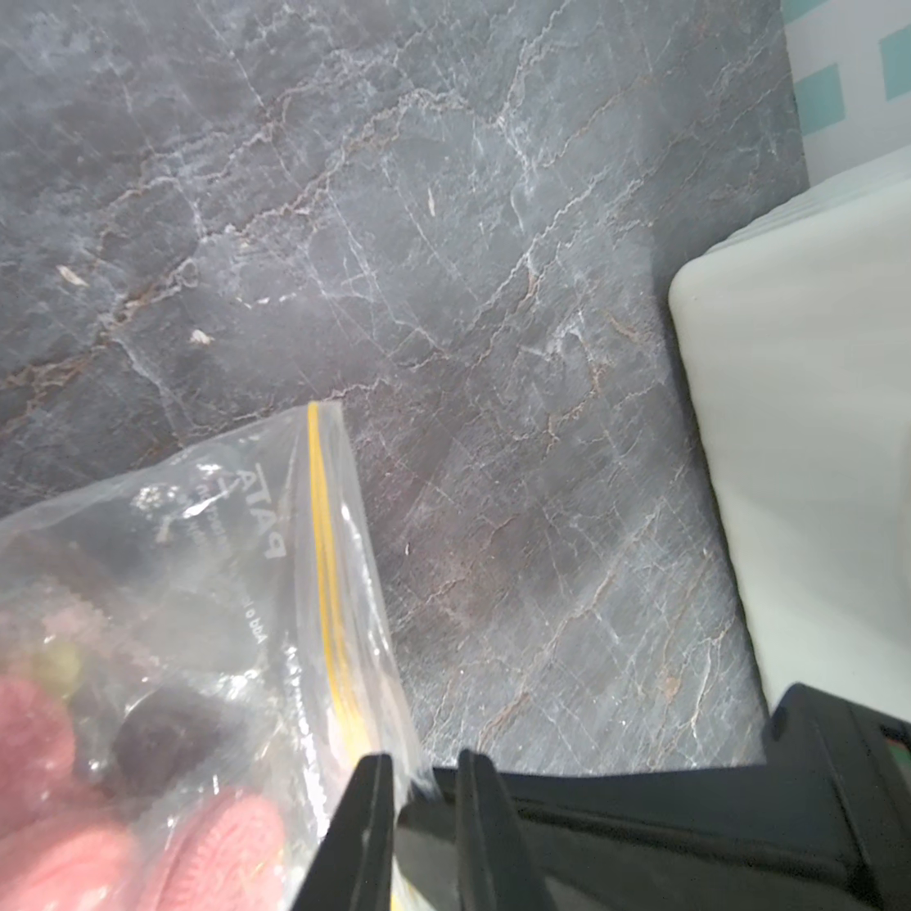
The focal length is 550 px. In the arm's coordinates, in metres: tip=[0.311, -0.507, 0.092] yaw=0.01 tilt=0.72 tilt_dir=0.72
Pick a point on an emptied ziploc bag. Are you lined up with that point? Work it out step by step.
Emptied ziploc bag: pixel (16, 768)
Spot straight below the gripper: (289, 672)
Offset right in the picture ≈ -0.058 m
Offset up in the picture ≈ 0.001 m
Picture right, in the arm's axes = (cos(yaw), sin(yaw)) = (cos(0.01), sin(0.01)) = (1.000, 0.010)
Picture up, in the arm's axes = (-sin(yaw), cos(yaw)) = (-0.010, 1.000)
Move = offset right · picture right + offset up · picture up = -0.058 · (1.000, 0.010) + 0.001 · (-0.010, 1.000) = (-0.058, 0.000) m
Target = tip + move = (0.311, -0.507) + (-0.058, 0.000) = (0.253, -0.507) m
Length of the move = √((-0.058)² + 0.000²) = 0.058 m
Lined up (within 0.02 m)? 0.058 ≥ 0.02, so no
